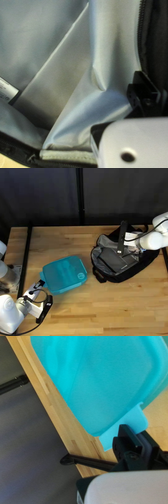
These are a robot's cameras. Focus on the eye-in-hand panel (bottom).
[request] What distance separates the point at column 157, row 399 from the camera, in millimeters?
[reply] 267 millimeters
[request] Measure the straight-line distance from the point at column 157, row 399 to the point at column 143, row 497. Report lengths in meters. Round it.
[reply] 0.22 meters
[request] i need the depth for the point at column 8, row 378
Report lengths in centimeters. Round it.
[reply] 68 centimeters
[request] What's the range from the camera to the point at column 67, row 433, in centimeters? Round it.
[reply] 56 centimeters
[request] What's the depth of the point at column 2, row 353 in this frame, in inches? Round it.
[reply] 26 inches
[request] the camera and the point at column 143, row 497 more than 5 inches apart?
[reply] No
